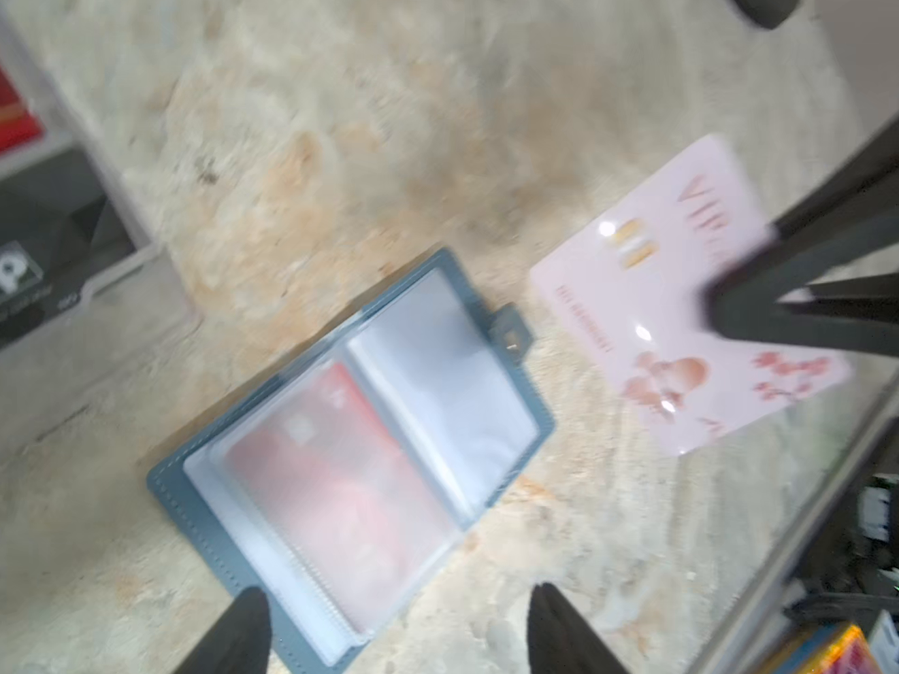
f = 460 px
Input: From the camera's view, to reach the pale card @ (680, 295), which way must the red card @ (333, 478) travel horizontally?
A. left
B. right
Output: B
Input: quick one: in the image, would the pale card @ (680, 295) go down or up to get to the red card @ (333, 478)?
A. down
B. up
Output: A
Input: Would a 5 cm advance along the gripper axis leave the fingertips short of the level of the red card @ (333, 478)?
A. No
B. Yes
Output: B
